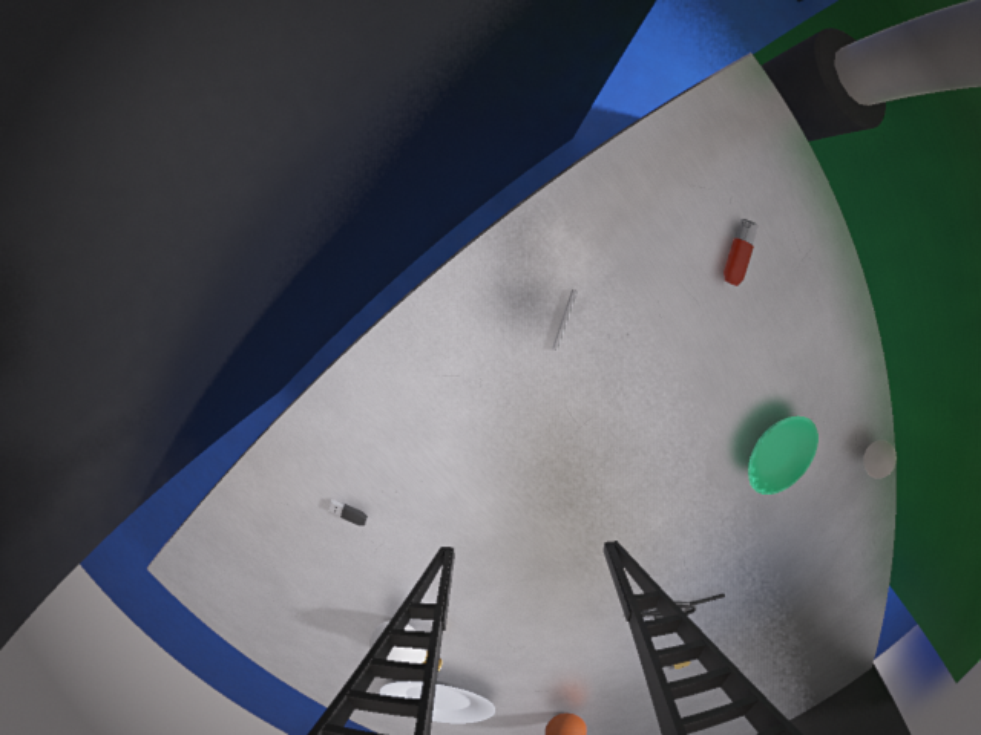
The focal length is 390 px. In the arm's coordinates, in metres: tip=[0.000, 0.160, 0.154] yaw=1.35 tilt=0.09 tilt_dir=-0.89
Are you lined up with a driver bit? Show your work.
Driver bit: pixel (564, 320)
Spot straight below the gripper: (524, 374)
Error right in the image ≈ 0.025 m
Error up in the image ≈ 0.038 m
Image right, in the arm's axes = (cos(yaw), sin(yaw)) = (cos(1.35), sin(1.35)) = (0.219, 0.976)
Image up, in the arm's axes = (-sin(yaw), cos(yaw)) = (-0.976, 0.219)
Move = error right * image right + error up * image up = 0.025 * (0.219, 0.976) + 0.038 * (-0.976, 0.219) = (-0.032, 0.033) m
Goal = tip + move = (0.000, 0.160) + (-0.032, 0.033) = (-0.032, 0.193) m
Length of the move = sqrt((-0.032)^2 + 0.033^2) = 0.046 m
Lined up (within 0.02 m)? 0.046 >= 0.02, so no
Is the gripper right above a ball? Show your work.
Ball: pixel (880, 458)
Spot straight below the gripper: (524, 374)
Error right in the image ≈ 0.361 m
Error up in the image ≈ -0.077 m
Image right, in the arm's axes = (cos(yaw), sin(yaw)) = (cos(1.35), sin(1.35)) = (0.219, 0.976)
Image up, in the arm's axes = (-sin(yaw), cos(yaw)) = (-0.976, 0.219)
Move = error right * image right + error up * image up = 0.361 * (0.219, 0.976) + (-0.077) * (-0.976, 0.219) = (0.154, 0.335) m
Goal = tip + move = (0.000, 0.160) + (0.154, 0.335) = (0.154, 0.495) m
Length of the move = sqrt(0.154^2 + 0.335^2) = 0.369 m
Lined up (within 0.02 m)? 0.369 >= 0.02, so no
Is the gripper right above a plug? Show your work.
Plug: pixel (741, 253)
Spot straight below the gripper: (524, 374)
Error right in the image ≈ 0.147 m
Error up in the image ≈ 0.091 m
Image right, in the arm's axes = (cos(yaw), sin(yaw)) = (cos(1.35), sin(1.35)) = (0.219, 0.976)
Image up, in the arm's axes = (-sin(yaw), cos(yaw)) = (-0.976, 0.219)
Move = error right * image right + error up * image up = 0.147 * (0.219, 0.976) + 0.091 * (-0.976, 0.219) = (-0.057, 0.163) m
Goal = tip + move = (0.000, 0.160) + (-0.057, 0.163) = (-0.057, 0.323) m
Length of the move = sqrt((-0.057)^2 + 0.163^2) = 0.173 m
Lined up (within 0.02 m)? 0.173 >= 0.02, so no
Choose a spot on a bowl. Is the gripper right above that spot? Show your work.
Bowl: pixel (782, 455)
Spot straight below the gripper: (524, 374)
Error right in the image ≈ 0.233 m
Error up in the image ≈ -0.074 m
Image right, in the arm's axes = (cos(yaw), sin(yaw)) = (cos(1.35), sin(1.35)) = (0.219, 0.976)
Image up, in the arm's axes = (-sin(yaw), cos(yaw)) = (-0.976, 0.219)
Move = error right * image right + error up * image up = 0.233 * (0.219, 0.976) + (-0.074) * (-0.976, 0.219) = (0.123, 0.211) m
Goal = tip + move = (0.000, 0.160) + (0.123, 0.211) = (0.123, 0.371) m
Length of the move = sqrt(0.123^2 + 0.211^2) = 0.244 m
Lined up (within 0.02 m)? 0.244 >= 0.02, so no
